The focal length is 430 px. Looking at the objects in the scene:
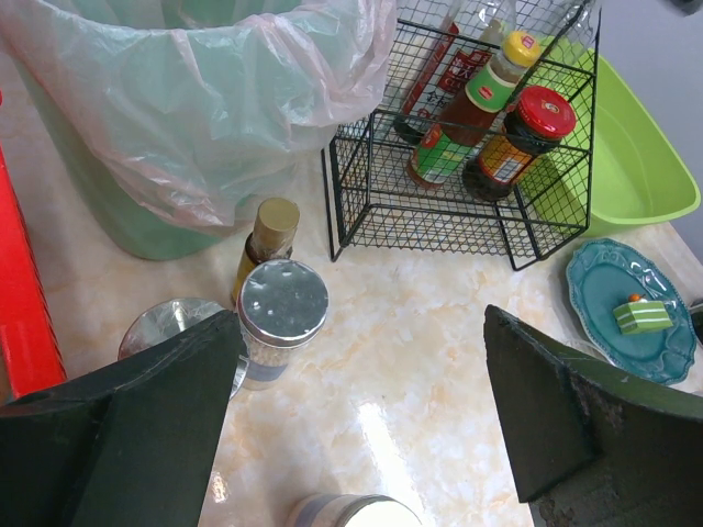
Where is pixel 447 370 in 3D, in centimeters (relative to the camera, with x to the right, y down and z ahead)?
(9.6, 11.3, 45.7)

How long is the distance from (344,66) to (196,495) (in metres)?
0.23

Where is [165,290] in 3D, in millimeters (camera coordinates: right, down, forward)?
(-179, 24, 400)

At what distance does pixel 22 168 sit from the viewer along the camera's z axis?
40.7cm

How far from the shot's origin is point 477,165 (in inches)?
20.01

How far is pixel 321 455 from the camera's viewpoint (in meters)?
0.38

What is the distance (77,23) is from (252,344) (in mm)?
190

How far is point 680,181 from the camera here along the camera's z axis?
0.65 m

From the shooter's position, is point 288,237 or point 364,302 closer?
point 288,237

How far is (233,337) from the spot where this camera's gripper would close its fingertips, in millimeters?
43

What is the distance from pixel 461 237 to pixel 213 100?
1.291 ft

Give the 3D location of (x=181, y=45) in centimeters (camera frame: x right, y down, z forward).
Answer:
(-8.1, -10.1, 19.6)

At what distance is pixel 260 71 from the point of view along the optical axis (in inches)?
8.60

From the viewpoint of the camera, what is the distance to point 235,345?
14.4cm

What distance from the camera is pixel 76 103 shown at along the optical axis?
0.21m

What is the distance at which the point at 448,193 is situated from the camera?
0.56 metres

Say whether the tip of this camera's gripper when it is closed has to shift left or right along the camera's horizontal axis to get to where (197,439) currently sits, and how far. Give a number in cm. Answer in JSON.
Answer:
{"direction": "left", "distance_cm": 4.3}

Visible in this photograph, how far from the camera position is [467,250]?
53.6 centimetres

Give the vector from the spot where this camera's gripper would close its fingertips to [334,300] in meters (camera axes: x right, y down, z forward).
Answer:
(-0.025, 0.019, 0.303)

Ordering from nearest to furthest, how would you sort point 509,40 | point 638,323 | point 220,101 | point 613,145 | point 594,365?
1. point 594,365
2. point 220,101
3. point 509,40
4. point 638,323
5. point 613,145

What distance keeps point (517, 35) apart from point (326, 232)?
0.27m

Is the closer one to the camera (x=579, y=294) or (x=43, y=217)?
(x=43, y=217)

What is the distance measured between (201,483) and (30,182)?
418 millimetres

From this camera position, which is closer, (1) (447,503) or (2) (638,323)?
(1) (447,503)

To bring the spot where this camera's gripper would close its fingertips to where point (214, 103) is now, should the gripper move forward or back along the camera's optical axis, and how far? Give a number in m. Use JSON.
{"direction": "forward", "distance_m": 0.069}

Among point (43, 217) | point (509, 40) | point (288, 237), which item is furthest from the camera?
point (43, 217)
